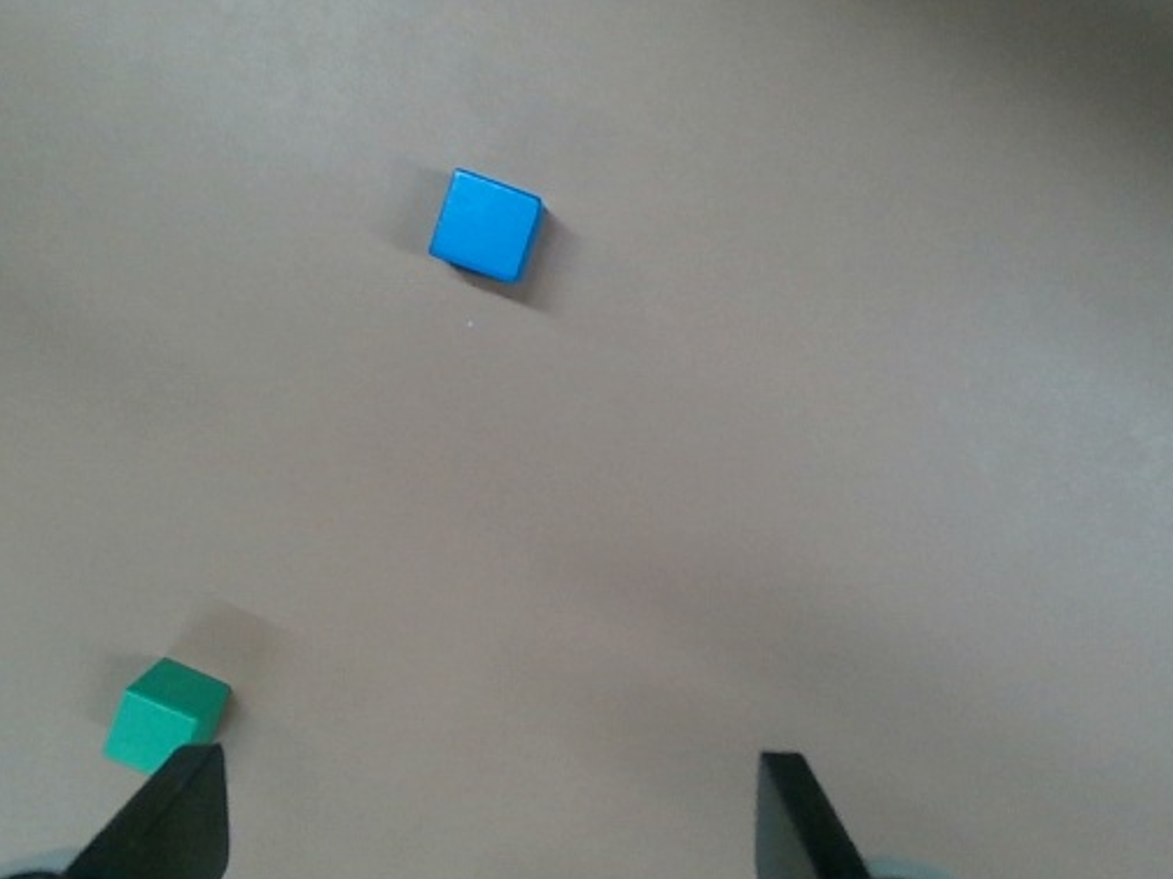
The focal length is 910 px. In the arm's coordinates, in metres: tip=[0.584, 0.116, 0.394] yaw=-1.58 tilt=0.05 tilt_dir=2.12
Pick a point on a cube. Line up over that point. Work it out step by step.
Cube: pixel (173, 702)
Where the gripper would land: (565, 448)
Offset right in the picture ≈ -0.235 m
Offset up in the picture ≈ -0.145 m
Picture right, in the arm's axes = (cos(yaw), sin(yaw)) = (cos(-1.58), sin(-1.58)) = (-0.009, -1.000)
Picture up, in the arm's axes = (-sin(yaw), cos(yaw)) = (1.000, -0.009)
Move = offset right × picture right + offset up × picture up = -0.235 × (-0.009, -1.000) + (-0.145) × (1.000, -0.009) = (-0.143, 0.236) m
Goal = tip + move = (0.584, 0.116) + (-0.143, 0.236) = (0.441, 0.352) m
Distance to move = √((-0.143)² + 0.236²) = 0.276 m
Lined up to begin with (within 0.02 m)? 0.276 ≥ 0.02, so no
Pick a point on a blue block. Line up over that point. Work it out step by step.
Blue block: pixel (490, 220)
Where the gripper would land: (565, 448)
Offset right in the picture ≈ -0.037 m
Offset up in the picture ≈ 0.133 m
Picture right, in the arm's axes = (cos(yaw), sin(yaw)) = (cos(-1.58), sin(-1.58)) = (-0.009, -1.000)
Picture up, in the arm's axes = (-sin(yaw), cos(yaw)) = (1.000, -0.009)
Move = offset right × picture right + offset up × picture up = -0.037 × (-0.009, -1.000) + 0.133 × (1.000, -0.009) = (0.133, 0.036) m
Goal = tip + move = (0.584, 0.116) + (0.133, 0.036) = (0.717, 0.152) m
Distance to move = √(0.133² + 0.036²) = 0.138 m
Lined up to begin with (within 0.02 m)? 0.138 ≥ 0.02, so no
